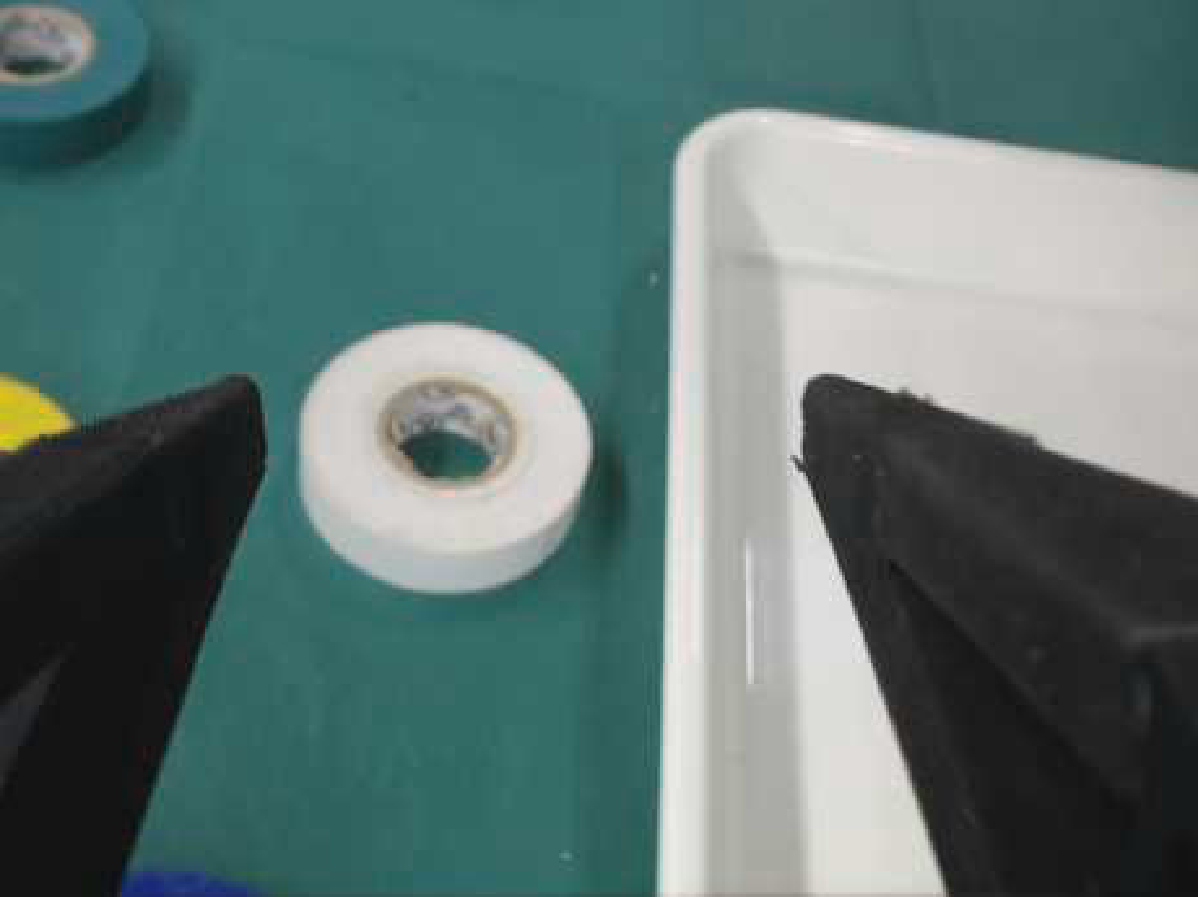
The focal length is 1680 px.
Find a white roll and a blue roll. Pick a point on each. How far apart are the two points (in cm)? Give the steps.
White roll: at (437, 536), depth ~ 41.8 cm
Blue roll: at (27, 63), depth ~ 52.5 cm
Gap in the image plane ~ 19.3 cm
Depth gap = 52.5 - 41.8 = 10.7 cm
Straight-line distance = sqrt(gap in the image plane**2 + depth gap**2) = sqrt(19.3**2 + 10.7**2) = 22.1 cm
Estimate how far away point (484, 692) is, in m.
0.41
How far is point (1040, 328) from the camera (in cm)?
52.7
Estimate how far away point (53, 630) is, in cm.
10.7
